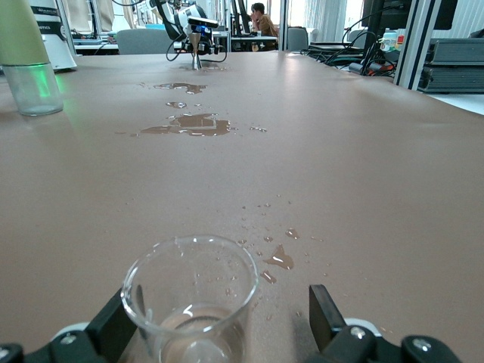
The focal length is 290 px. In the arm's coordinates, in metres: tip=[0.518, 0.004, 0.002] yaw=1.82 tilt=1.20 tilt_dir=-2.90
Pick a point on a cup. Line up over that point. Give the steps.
Cup: at (189, 290)
Going straight down, the gripper lands at: (225, 312)
Gap right in the picture ≈ -0.022 m
Gap up in the picture ≈ 0.012 m
Picture right, in the arm's axes = (cos(yaw), sin(yaw)) = (cos(1.82), sin(1.82)) = (-0.247, 0.969)
Picture up, in the arm's axes = (-sin(yaw), cos(yaw)) = (-0.969, -0.247)
Move = gap right · picture right + gap up · picture up = -0.022 · (-0.247, 0.969) + 0.012 · (-0.969, -0.247) = (-0.006, -0.024) m
New position = tip + move = (0.518, 0.004) + (-0.006, -0.024) = (0.512, -0.020) m
Length of the move = √((-0.006)² + (-0.024)²) = 0.025 m
Lined up already (within 0.02 m)? 0.025 ≥ 0.02, so no
